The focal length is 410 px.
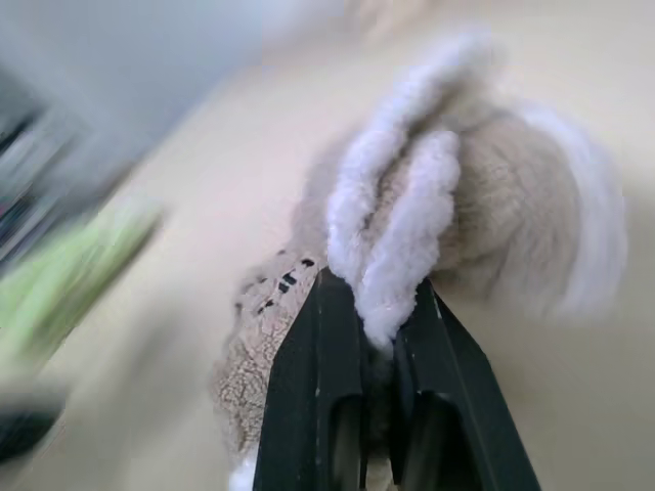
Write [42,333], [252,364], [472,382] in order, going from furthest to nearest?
[42,333] → [252,364] → [472,382]

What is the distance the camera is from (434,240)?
0.07 metres

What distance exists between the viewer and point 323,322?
6.5 cm

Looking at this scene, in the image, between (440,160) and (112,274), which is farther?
(112,274)

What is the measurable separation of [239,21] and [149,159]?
13.85 inches

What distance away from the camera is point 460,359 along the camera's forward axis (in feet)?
0.20

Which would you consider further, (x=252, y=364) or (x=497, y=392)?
(x=252, y=364)

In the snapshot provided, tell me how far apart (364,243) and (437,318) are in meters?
0.02

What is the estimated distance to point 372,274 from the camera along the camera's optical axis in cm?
6.8

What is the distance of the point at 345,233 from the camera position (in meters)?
0.07

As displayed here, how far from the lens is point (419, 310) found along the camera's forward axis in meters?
0.07

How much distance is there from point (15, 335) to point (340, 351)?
436mm

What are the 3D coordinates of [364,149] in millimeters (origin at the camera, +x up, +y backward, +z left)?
(18, -77, -8)

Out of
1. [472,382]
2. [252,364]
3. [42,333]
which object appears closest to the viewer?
[472,382]

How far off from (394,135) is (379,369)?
43 millimetres

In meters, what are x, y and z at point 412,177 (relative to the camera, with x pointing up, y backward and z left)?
(0.012, -0.072, -0.016)

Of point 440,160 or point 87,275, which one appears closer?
point 440,160

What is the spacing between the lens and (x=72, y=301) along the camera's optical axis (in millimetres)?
391

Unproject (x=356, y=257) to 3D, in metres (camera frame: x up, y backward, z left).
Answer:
(-0.002, -0.070, -0.006)

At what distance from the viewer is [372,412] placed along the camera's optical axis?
0.216ft

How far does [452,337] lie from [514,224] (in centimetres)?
2.9

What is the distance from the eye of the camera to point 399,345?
6.4cm

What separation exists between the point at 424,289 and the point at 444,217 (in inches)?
0.50
